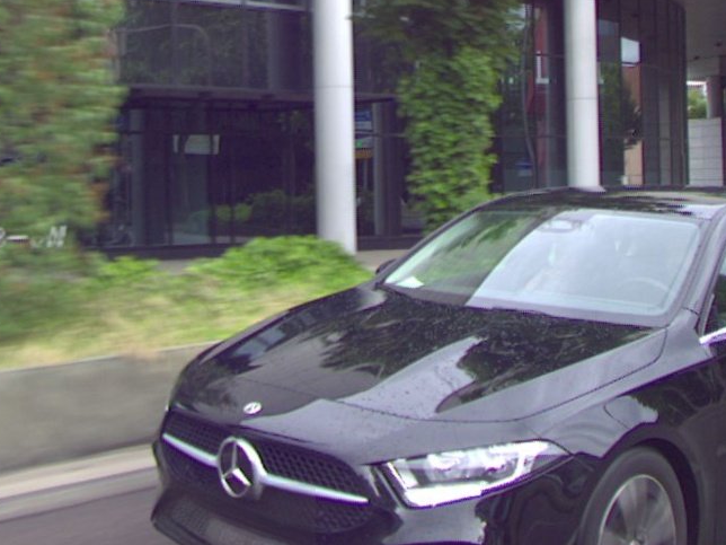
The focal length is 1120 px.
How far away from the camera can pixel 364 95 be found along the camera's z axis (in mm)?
22929

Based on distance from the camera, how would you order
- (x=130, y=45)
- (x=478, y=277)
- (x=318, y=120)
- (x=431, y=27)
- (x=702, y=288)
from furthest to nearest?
1. (x=318, y=120)
2. (x=130, y=45)
3. (x=431, y=27)
4. (x=478, y=277)
5. (x=702, y=288)

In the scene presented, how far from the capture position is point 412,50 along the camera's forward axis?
45.5 feet

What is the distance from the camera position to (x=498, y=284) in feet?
19.1

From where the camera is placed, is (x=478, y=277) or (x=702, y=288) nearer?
(x=702, y=288)

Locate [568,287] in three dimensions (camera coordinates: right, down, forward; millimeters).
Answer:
(824, 48, 4698)

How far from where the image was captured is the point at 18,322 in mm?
7783

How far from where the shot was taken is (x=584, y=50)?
2451 cm

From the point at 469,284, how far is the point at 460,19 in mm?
7647

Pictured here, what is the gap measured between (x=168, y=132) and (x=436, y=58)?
908 cm

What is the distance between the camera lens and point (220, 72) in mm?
18535

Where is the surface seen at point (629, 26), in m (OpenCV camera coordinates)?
(7.33, -6.58, 31.46)

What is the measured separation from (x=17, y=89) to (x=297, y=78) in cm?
1304

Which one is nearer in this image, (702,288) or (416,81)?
(702,288)

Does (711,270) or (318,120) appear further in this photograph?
(318,120)

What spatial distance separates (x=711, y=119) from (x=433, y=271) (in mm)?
52907

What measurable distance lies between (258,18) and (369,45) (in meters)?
2.66

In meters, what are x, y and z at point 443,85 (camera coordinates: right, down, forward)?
(0.91, -2.04, 12.71)

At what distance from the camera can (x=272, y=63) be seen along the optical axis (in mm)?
19438

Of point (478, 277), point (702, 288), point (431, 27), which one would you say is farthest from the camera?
point (431, 27)

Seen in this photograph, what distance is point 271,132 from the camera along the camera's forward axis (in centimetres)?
2242

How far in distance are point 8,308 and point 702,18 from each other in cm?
3752

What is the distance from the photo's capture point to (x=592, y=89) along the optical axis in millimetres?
24589
